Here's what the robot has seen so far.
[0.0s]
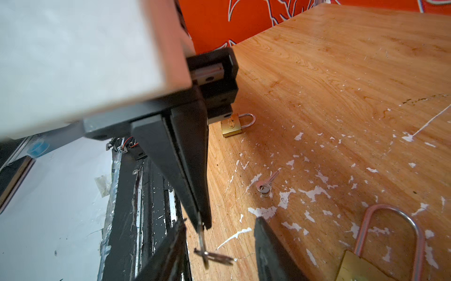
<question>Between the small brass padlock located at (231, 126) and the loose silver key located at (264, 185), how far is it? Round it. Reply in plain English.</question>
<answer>The real-world distance between the loose silver key located at (264, 185) and the small brass padlock located at (231, 126) is approximately 13 cm.</answer>
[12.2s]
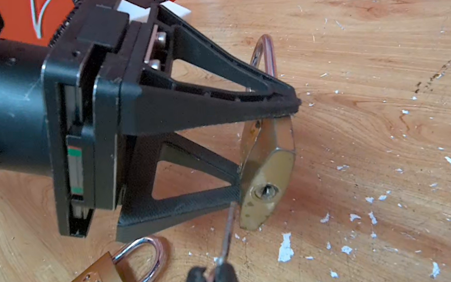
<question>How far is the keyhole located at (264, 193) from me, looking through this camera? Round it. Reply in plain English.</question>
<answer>The range from the camera to the keyhole located at (264, 193) is 17 cm.</answer>
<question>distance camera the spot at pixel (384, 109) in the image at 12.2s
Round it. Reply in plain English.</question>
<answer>The estimated depth of the spot at pixel (384, 109) in the image at 12.2s from the camera is 31 cm.</answer>
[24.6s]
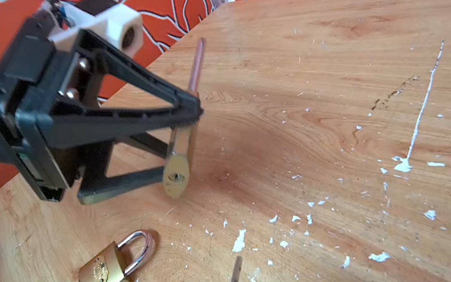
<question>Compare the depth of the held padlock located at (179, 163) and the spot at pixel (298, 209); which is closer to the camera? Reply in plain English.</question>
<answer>In the depth comparison of the held padlock located at (179, 163) and the spot at pixel (298, 209), the closer one is the held padlock located at (179, 163).</answer>
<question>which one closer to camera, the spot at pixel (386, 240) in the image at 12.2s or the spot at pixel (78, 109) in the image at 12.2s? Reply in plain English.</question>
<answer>Comparing the spot at pixel (386, 240) in the image at 12.2s with the spot at pixel (78, 109) in the image at 12.2s, the nearer to the camera is the spot at pixel (78, 109) in the image at 12.2s.</answer>
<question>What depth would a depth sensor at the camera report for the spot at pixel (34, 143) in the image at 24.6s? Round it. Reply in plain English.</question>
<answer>The spot at pixel (34, 143) in the image at 24.6s appears at a camera distance of 15 cm.</answer>
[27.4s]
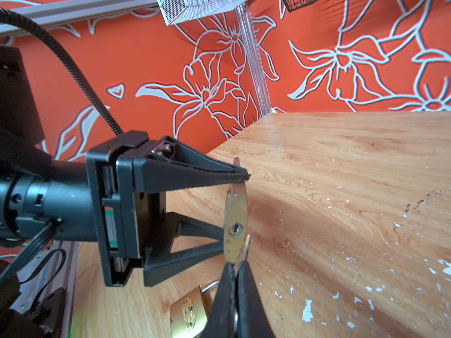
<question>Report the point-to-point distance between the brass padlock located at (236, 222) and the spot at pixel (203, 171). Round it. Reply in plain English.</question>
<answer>A straight line from the brass padlock located at (236, 222) to the spot at pixel (203, 171) would be 4 cm long.</answer>
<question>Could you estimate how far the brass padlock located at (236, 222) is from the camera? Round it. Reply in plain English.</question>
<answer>The distance between the lens and the brass padlock located at (236, 222) is 14 cm.</answer>
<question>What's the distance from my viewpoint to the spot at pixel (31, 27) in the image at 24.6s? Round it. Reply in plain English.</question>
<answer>The distance from the camera to the spot at pixel (31, 27) in the image at 24.6s is 16 cm.</answer>
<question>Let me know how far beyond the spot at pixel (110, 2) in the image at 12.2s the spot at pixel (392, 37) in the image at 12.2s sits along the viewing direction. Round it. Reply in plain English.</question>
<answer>The range offset of the spot at pixel (392, 37) in the image at 12.2s beyond the spot at pixel (110, 2) in the image at 12.2s is 23 cm.</answer>
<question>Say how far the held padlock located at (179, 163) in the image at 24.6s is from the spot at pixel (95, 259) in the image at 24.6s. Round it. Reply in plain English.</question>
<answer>A straight line from the held padlock located at (179, 163) in the image at 24.6s to the spot at pixel (95, 259) in the image at 24.6s would be 17 cm long.</answer>
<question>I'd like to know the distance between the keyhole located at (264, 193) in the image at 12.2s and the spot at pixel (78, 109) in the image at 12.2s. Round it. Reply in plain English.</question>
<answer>The keyhole located at (264, 193) in the image at 12.2s and the spot at pixel (78, 109) in the image at 12.2s sit about 9 cm from each other.</answer>
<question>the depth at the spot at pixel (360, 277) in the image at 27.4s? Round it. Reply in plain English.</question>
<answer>The spot at pixel (360, 277) in the image at 27.4s has a depth from the camera of 20 cm.</answer>
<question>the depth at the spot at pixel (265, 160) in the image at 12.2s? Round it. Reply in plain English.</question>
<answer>The spot at pixel (265, 160) in the image at 12.2s lies at roughly 15 cm from the camera.</answer>
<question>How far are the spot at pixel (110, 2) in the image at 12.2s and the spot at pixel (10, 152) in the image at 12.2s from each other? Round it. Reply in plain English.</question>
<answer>From the spot at pixel (110, 2) in the image at 12.2s to the spot at pixel (10, 152) in the image at 12.2s it is 7 cm.</answer>
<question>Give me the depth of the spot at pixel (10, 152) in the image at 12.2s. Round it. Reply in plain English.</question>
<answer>The estimated depth of the spot at pixel (10, 152) in the image at 12.2s from the camera is 14 cm.</answer>
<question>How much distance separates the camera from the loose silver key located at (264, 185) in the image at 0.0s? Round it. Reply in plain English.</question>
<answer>The camera depth at the loose silver key located at (264, 185) in the image at 0.0s is 24 cm.</answer>
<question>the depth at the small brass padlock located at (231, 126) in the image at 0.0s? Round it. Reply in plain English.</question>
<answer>The estimated depth of the small brass padlock located at (231, 126) in the image at 0.0s from the camera is 32 cm.</answer>
